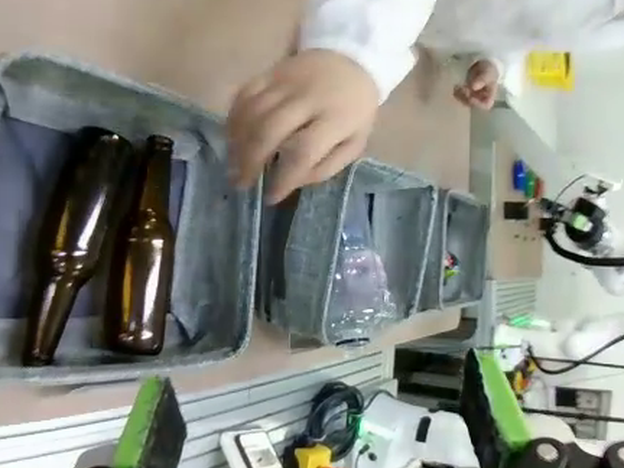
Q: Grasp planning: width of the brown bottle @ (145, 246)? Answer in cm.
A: approx. 5.1 cm
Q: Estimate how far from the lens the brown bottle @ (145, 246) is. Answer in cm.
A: approx. 43.8 cm
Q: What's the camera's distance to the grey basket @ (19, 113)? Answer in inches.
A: approx. 14.4 in
